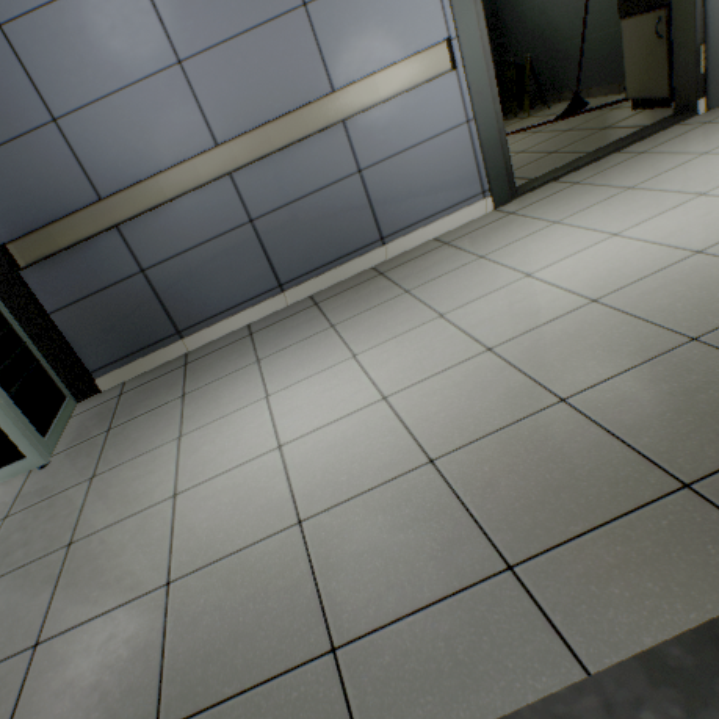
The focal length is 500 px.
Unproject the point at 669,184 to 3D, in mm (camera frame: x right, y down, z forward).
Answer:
(1761, -994, 3138)

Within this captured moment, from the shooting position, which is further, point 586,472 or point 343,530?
point 343,530

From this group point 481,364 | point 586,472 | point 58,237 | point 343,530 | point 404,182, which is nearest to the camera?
point 586,472

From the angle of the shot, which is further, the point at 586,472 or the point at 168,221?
the point at 168,221

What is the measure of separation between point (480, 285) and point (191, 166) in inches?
75.6

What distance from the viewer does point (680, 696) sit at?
961mm

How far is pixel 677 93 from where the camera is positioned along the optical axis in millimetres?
4168

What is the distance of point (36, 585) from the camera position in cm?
185

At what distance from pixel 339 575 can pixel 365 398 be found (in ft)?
3.02

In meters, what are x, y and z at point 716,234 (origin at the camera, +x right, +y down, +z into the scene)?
(1.58, -0.55, 2.44)

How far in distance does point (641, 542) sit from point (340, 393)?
4.48 feet

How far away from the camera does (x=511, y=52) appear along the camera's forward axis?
7073 mm

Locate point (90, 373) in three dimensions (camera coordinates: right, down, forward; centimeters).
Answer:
(-196, 11, 347)

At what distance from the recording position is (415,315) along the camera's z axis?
2.79 meters

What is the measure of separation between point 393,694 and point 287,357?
202cm

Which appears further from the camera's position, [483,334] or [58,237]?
[58,237]

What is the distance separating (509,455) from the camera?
1.65 m

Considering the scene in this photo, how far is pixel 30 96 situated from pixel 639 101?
4.82 metres

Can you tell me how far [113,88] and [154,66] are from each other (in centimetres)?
27

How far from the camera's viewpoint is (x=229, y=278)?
3.53 m

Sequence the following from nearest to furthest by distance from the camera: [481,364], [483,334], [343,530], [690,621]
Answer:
[690,621]
[343,530]
[481,364]
[483,334]

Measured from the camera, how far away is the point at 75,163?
3.01 meters

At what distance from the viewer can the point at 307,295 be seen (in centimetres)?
372
